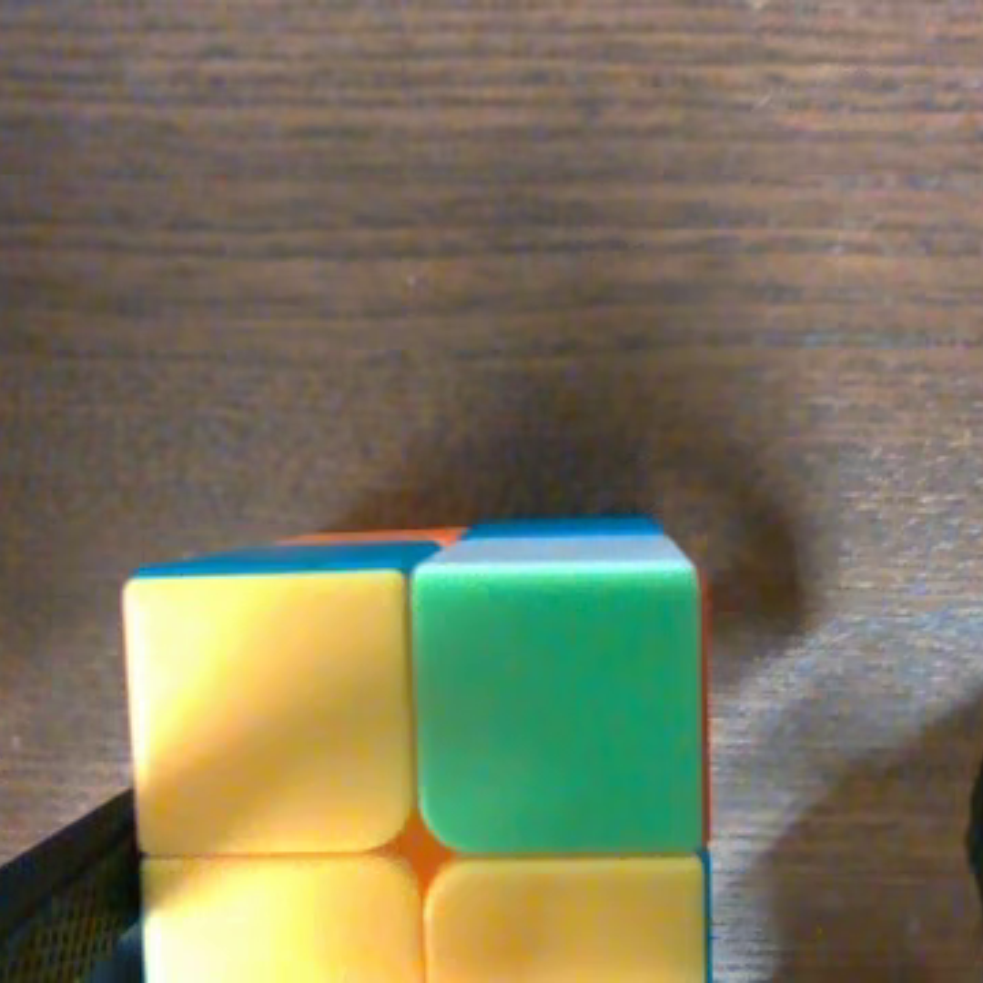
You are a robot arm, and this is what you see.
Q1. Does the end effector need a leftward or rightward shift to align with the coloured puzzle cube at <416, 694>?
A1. To grasp the coloured puzzle cube at <416, 694>, the jaws have to slide left.

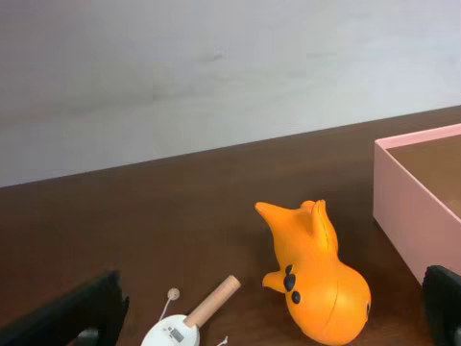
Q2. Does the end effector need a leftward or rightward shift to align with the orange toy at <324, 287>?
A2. To grasp the orange toy at <324, 287>, the jaws have to slide right.

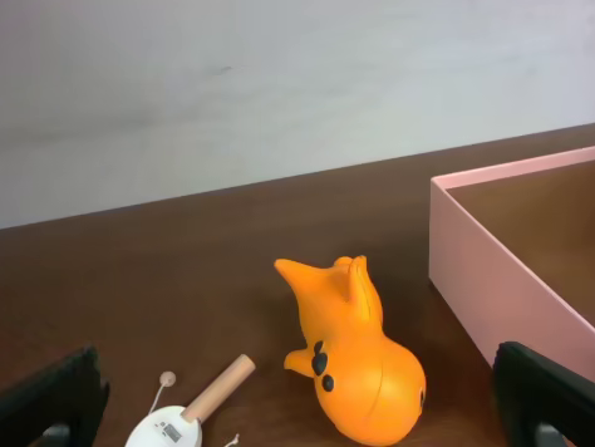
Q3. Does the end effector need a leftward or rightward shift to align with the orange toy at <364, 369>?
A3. To grasp the orange toy at <364, 369>, the jaws have to slide right.

